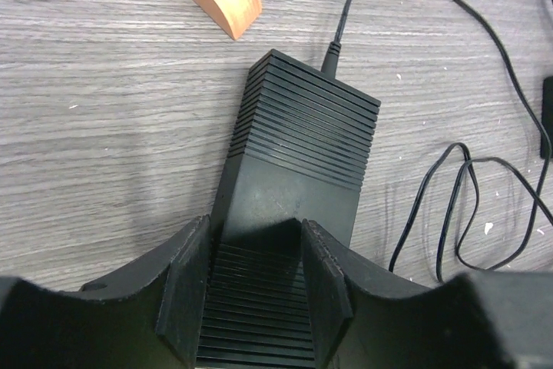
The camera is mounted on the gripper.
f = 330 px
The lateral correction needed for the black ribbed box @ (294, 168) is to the right.
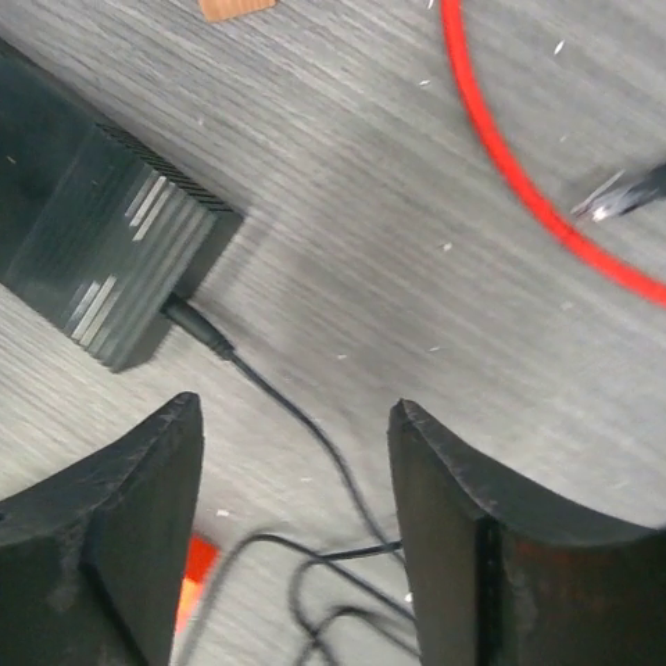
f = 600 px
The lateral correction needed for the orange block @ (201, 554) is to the left.
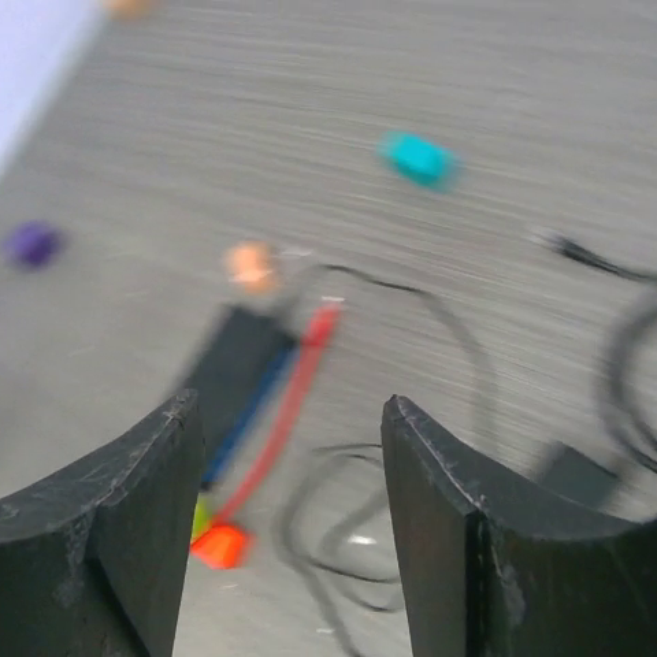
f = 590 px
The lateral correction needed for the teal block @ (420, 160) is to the right.
